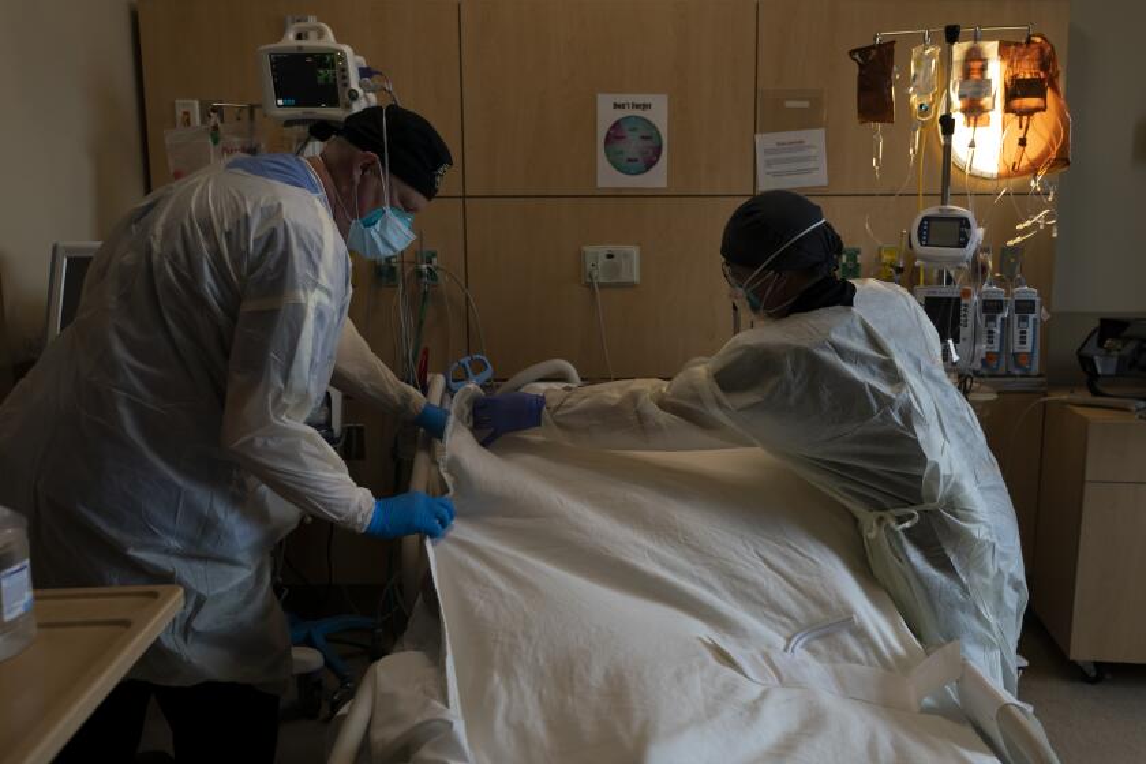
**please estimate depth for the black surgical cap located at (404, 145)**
Around 2.16 m

